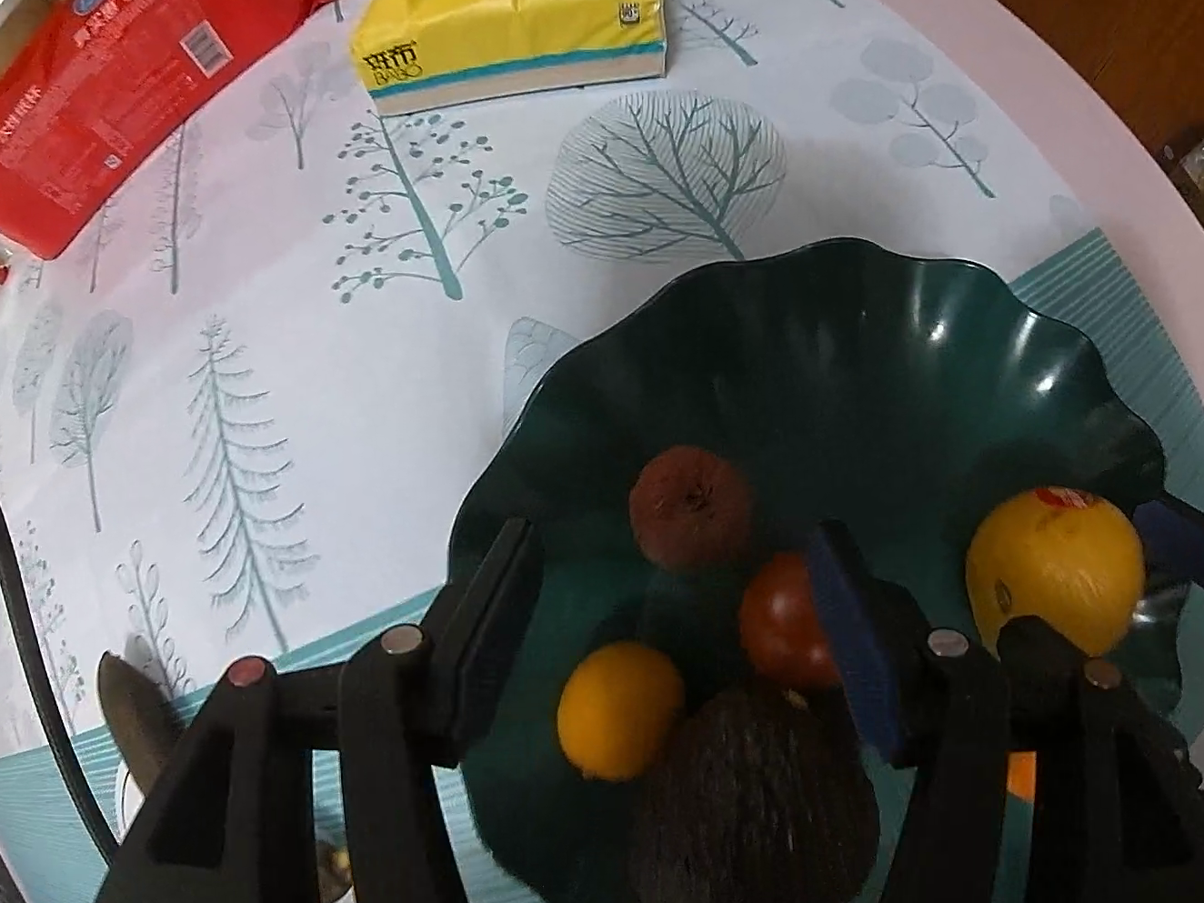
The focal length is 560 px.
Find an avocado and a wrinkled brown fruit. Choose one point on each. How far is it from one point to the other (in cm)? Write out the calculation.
Avocado: pixel (754, 827), depth: about 8.7 cm
Wrinkled brown fruit: pixel (688, 499), depth: about 13.5 cm
Offset in the image plane: about 6.3 cm
Depth offset = 13.5 - 8.7 = 4.8 cm
Total distance = sqrt(offset in the image plane^2 + depth offset^2) = sqrt(6.3^2 + 4.8^2) = 7.9 cm
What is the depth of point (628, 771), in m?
0.11
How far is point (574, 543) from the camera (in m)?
0.15
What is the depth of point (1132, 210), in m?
0.21
